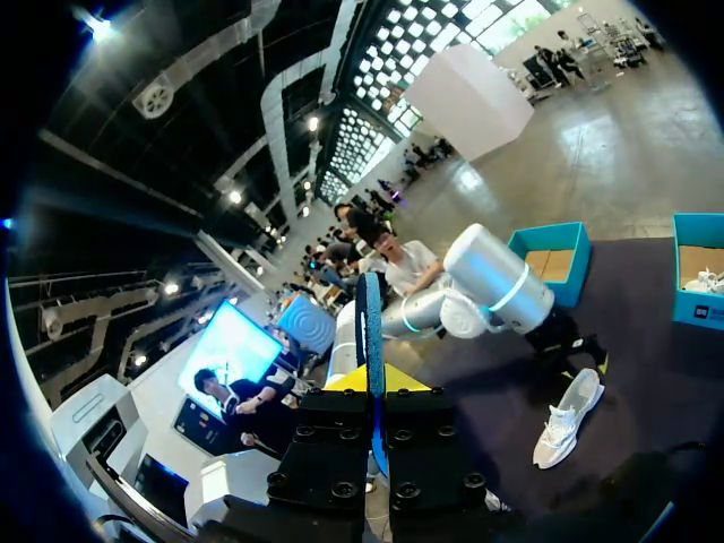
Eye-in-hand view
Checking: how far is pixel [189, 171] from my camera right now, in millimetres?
3565 millimetres
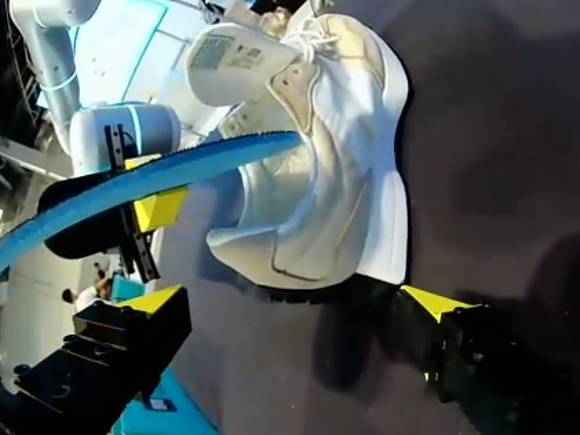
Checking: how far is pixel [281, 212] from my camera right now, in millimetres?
220 millimetres
